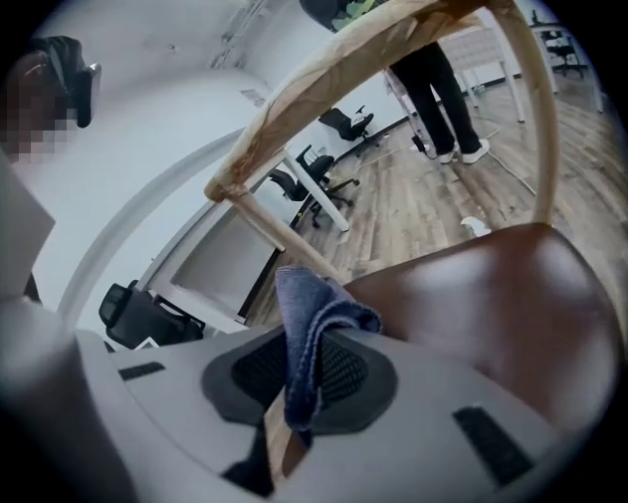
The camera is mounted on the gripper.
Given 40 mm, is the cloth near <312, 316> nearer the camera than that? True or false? false
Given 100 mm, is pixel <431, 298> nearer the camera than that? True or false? false
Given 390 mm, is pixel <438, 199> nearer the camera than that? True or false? false
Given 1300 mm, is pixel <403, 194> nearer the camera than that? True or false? true
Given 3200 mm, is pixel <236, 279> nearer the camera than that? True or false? true
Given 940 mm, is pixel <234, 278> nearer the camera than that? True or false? false
